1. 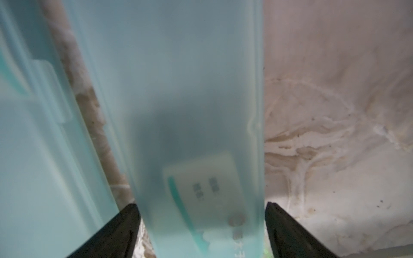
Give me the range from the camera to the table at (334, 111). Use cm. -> 9.4 cm
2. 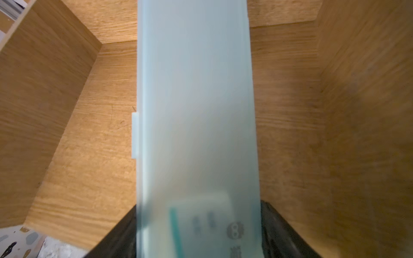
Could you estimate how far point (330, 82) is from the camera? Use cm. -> 11.8 cm
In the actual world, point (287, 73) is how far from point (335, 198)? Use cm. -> 10.5 cm
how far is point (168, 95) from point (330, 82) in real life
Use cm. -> 13.0 cm
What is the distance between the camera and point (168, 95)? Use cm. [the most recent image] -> 8.4 cm
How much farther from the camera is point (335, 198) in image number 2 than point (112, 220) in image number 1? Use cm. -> 2.5 cm
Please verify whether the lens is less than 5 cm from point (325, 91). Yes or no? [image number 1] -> no
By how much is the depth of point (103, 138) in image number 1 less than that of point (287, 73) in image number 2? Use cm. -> 5.8 cm
